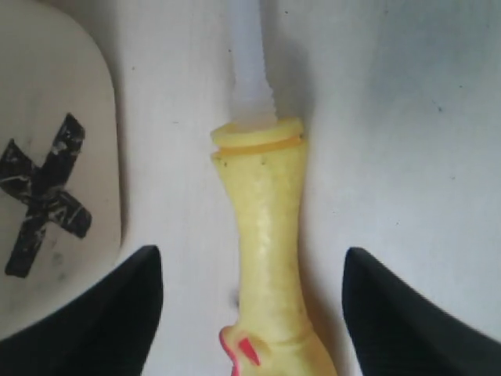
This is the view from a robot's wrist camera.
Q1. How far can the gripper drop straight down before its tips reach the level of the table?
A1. roughly 5.8 cm

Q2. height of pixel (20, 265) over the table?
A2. roughly 6.4 cm

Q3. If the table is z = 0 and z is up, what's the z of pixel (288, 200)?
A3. roughly 2.3 cm

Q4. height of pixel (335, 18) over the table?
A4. roughly 0.0 cm

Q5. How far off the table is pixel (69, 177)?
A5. roughly 3.7 cm

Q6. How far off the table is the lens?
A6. roughly 16.3 cm

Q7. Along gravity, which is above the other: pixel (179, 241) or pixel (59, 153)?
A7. pixel (59, 153)

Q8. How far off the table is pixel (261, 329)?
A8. roughly 2.8 cm

